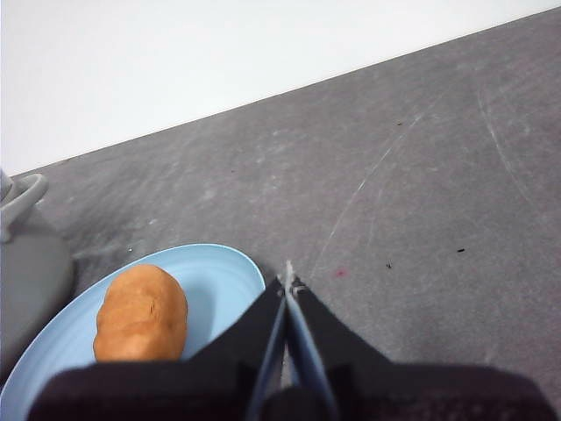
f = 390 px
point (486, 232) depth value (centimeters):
29.6
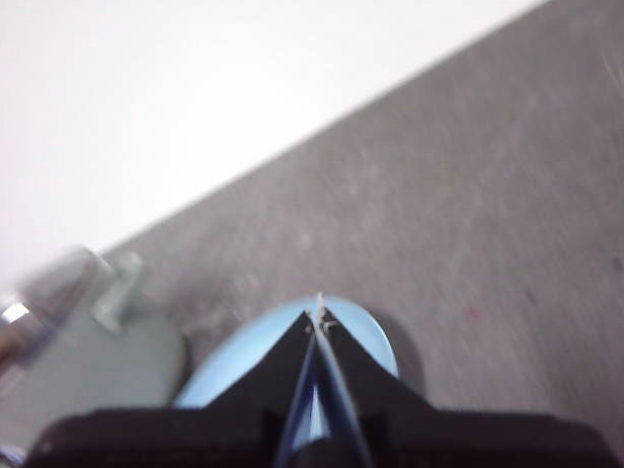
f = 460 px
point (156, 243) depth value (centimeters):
82.1
